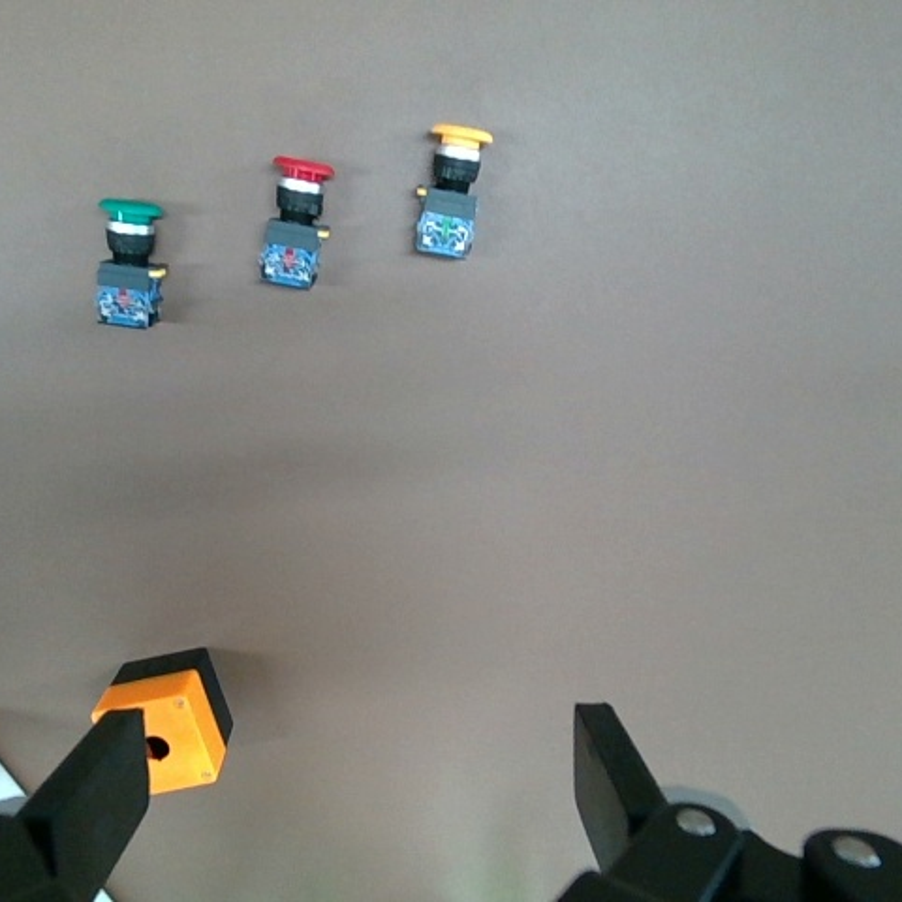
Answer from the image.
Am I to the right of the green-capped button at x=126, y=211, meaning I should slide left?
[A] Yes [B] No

A

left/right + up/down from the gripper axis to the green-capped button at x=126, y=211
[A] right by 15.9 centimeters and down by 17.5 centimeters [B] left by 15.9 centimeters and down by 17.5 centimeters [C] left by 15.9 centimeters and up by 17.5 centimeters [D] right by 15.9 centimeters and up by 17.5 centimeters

C

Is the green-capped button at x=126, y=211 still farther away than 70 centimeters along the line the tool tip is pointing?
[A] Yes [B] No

B

